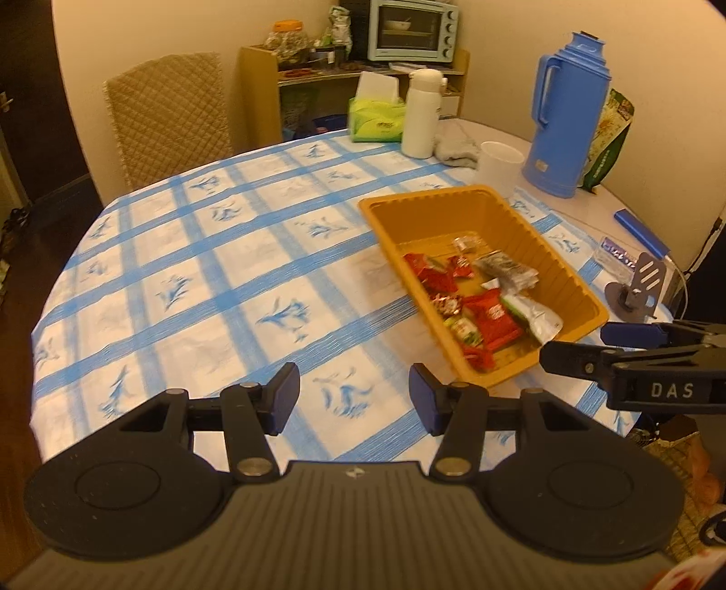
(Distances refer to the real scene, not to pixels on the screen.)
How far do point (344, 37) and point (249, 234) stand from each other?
3.740 ft

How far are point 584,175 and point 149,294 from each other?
0.874 meters

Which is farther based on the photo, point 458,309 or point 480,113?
point 480,113

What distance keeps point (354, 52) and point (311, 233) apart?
1.116m

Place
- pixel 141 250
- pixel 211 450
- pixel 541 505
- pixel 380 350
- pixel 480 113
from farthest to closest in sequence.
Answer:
pixel 480 113, pixel 141 250, pixel 380 350, pixel 211 450, pixel 541 505

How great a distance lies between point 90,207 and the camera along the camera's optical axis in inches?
71.99

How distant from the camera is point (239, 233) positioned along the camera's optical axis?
18.50 inches

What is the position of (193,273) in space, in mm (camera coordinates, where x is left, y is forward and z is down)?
(214, 415, -18)

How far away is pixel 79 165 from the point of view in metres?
1.992

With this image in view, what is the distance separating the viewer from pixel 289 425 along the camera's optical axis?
29.0cm

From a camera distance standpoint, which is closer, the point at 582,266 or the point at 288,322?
the point at 288,322

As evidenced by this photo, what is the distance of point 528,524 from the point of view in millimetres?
40

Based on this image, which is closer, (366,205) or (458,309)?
(458,309)

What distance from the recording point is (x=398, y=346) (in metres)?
0.353

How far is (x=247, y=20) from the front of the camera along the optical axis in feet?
3.237

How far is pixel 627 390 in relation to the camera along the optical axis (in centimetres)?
11.2

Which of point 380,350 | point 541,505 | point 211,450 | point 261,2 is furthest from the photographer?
point 261,2

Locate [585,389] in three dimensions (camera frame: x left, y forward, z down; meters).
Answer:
(-0.267, 0.312, 0.118)

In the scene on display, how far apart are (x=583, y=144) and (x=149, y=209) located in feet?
2.774

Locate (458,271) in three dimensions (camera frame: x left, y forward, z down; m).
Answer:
(-0.132, 0.415, -0.020)

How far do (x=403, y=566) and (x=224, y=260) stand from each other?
0.442 m

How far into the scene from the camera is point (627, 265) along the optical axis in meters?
0.422

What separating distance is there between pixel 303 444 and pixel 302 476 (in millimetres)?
247
